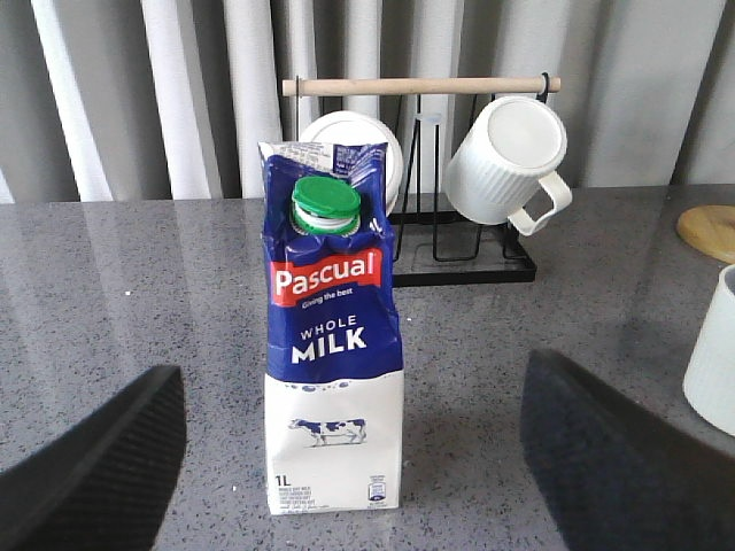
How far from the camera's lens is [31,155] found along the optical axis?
0.653 metres

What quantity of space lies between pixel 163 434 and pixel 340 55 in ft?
1.908

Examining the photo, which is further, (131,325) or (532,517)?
(131,325)

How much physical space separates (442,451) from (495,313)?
16.0 centimetres

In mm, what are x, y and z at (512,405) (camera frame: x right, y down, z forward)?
(101, 109, 397)

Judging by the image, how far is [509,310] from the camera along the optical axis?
0.493m

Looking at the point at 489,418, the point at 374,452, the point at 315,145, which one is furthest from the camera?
the point at 489,418

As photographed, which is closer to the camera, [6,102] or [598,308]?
[598,308]

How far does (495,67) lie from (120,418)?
650 mm

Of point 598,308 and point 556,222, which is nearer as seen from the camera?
point 598,308

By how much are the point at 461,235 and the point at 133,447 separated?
537 millimetres

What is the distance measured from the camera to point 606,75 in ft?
2.187

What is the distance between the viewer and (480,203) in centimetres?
49.4

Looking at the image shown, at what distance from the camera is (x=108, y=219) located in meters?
0.629

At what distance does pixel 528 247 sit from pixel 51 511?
0.567m

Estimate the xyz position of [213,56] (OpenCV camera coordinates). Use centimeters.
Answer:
(-16.9, -21.1, 61.8)

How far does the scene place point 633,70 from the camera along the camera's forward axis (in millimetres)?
656

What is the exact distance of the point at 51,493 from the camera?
0.217 feet

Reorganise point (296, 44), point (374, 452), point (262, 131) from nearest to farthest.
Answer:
point (374, 452)
point (296, 44)
point (262, 131)

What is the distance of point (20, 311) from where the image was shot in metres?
0.484

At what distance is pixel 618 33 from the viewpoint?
0.638 m

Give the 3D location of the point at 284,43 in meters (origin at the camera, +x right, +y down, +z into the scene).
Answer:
(-0.088, -0.217, 0.593)

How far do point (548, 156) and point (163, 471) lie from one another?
1.344ft
